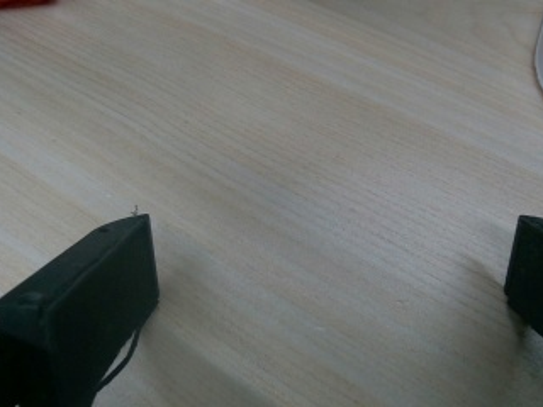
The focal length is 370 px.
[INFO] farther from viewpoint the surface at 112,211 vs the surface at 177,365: surface at 112,211
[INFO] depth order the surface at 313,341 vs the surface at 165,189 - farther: surface at 165,189
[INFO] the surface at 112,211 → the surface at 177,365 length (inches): 2
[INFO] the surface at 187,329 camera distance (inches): 4
